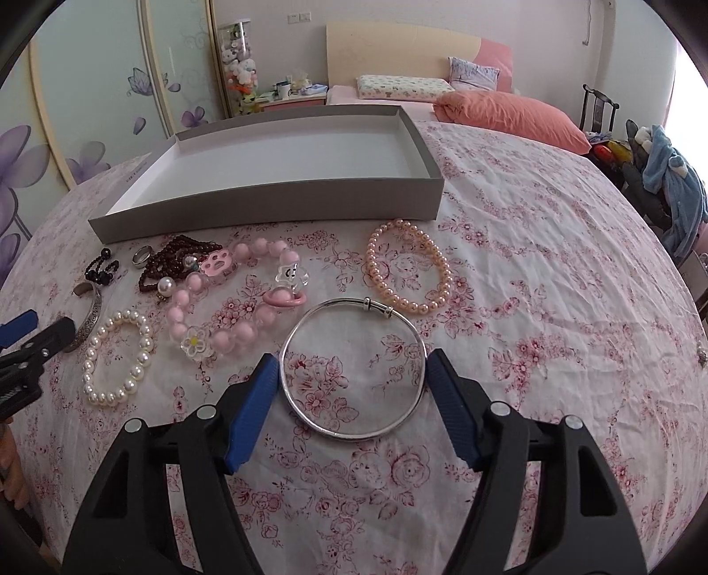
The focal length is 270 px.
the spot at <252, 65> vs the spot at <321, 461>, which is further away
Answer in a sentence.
Between the spot at <321, 461> and the spot at <252, 65>, the one that lies farther from the camera is the spot at <252, 65>.
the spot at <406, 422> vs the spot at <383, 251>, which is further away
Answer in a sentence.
Between the spot at <383, 251> and the spot at <406, 422>, the one that lies farther from the camera is the spot at <383, 251>.
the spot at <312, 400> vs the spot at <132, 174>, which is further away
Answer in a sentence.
Between the spot at <132, 174> and the spot at <312, 400>, the one that lies farther from the camera is the spot at <132, 174>.
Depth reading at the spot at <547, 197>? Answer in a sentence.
From the viewpoint of this photo, the spot at <547, 197> is 21 cm away.
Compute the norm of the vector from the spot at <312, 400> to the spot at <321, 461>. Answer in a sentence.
Measured in 3D, the distance from the spot at <312, 400> to the spot at <321, 461> is 3 cm.
